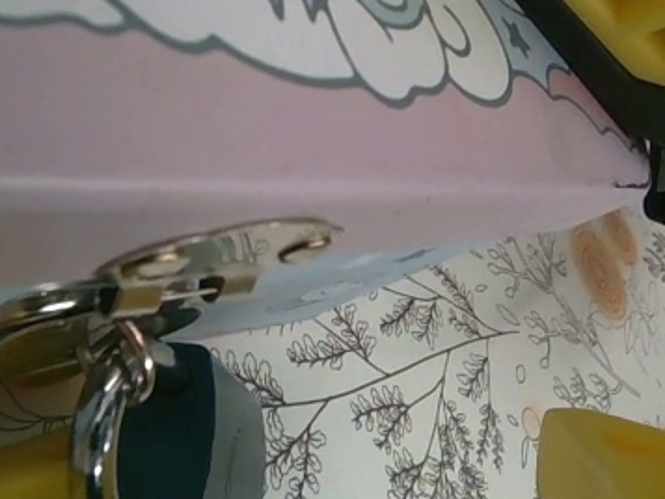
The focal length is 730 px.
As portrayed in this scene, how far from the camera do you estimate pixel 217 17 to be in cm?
5.3

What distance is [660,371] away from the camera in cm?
28.5

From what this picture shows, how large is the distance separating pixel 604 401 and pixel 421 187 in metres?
0.20

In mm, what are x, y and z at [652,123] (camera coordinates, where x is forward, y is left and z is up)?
(102, -46, 18)

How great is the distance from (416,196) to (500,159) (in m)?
0.02

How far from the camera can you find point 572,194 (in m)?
0.09

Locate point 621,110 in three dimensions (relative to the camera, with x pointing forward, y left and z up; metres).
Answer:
(0.103, -0.042, 0.020)

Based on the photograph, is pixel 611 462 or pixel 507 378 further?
pixel 507 378

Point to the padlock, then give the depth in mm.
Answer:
(174, 466), 81 mm

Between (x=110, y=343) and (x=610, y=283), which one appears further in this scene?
(x=610, y=283)

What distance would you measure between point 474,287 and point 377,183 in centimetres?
15.1

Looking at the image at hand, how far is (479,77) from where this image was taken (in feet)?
0.26

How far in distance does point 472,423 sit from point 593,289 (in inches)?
4.26

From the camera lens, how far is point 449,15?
80 millimetres

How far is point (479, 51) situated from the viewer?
0.08 metres

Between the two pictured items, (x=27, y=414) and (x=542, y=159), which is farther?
(x=27, y=414)

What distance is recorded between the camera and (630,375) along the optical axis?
0.26 m

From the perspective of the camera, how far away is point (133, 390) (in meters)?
0.07

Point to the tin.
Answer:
(196, 131)
